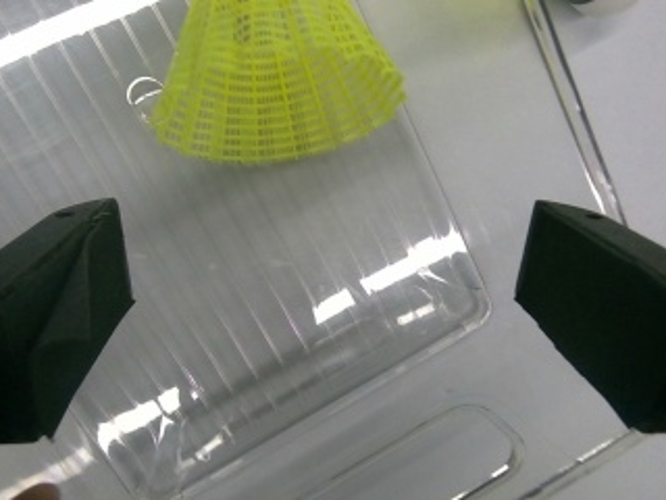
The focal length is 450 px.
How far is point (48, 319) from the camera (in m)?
0.07
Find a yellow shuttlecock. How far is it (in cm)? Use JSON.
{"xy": [284, 80], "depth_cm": 14.1}
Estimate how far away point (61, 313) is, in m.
0.07
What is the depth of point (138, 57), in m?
0.14
